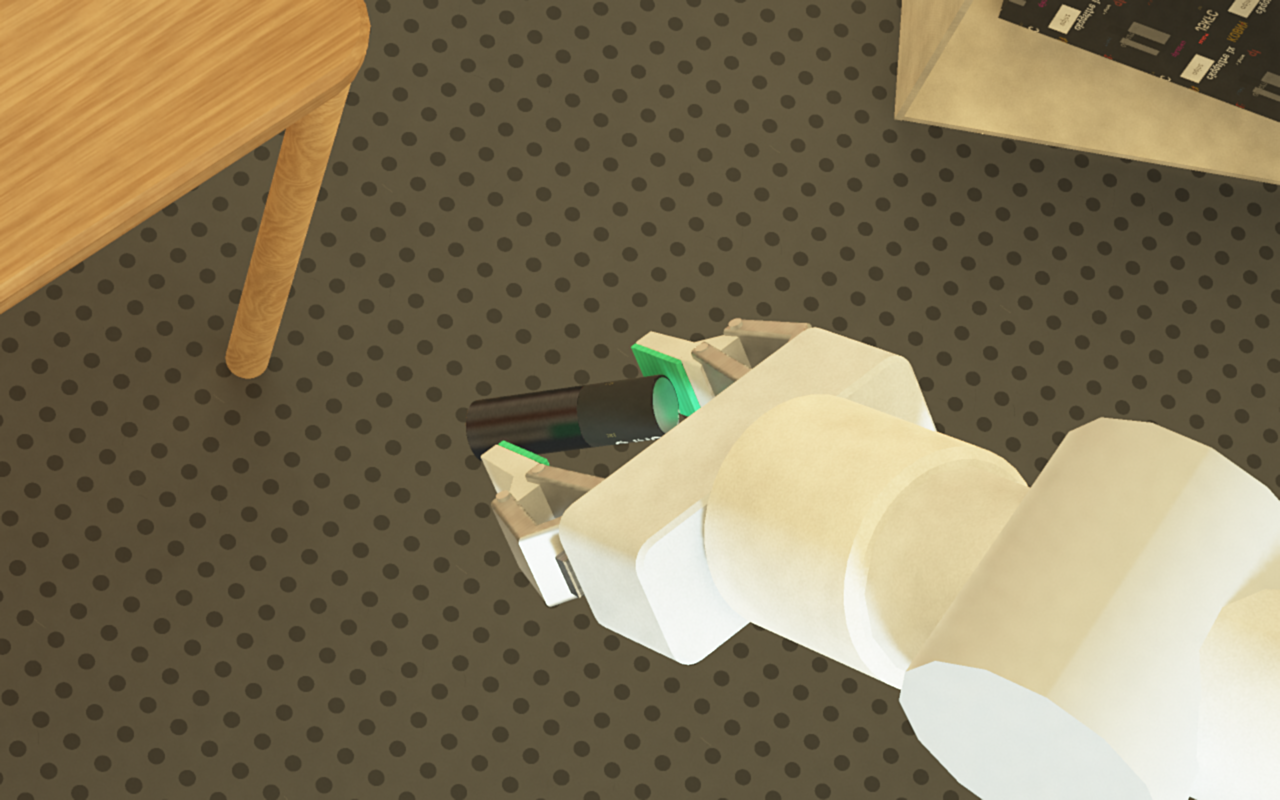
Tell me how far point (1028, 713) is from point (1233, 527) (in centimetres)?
7.7

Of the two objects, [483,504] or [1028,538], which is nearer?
[1028,538]

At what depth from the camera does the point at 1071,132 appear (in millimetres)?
2705

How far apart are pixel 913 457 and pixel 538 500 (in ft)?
0.53

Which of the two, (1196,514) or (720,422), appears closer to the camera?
(1196,514)

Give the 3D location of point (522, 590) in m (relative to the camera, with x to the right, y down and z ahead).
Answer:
(-0.076, 0.123, 2.502)

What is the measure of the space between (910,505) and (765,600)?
0.213ft

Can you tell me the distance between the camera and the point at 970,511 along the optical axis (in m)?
1.10

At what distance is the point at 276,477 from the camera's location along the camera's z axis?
2497mm

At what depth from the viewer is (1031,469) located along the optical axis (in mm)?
2607

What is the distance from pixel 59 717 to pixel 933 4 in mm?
757

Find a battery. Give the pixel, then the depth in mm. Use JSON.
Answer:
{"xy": [575, 416], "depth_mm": 1277}

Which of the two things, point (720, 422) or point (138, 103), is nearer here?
point (720, 422)

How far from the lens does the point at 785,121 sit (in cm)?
266.9

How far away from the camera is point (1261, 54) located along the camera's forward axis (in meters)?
2.67

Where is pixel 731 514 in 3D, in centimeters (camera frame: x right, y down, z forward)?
(2.7, 3.4, 115.8)

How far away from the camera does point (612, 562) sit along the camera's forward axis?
1.17 meters

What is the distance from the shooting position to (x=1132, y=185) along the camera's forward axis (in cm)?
270.5
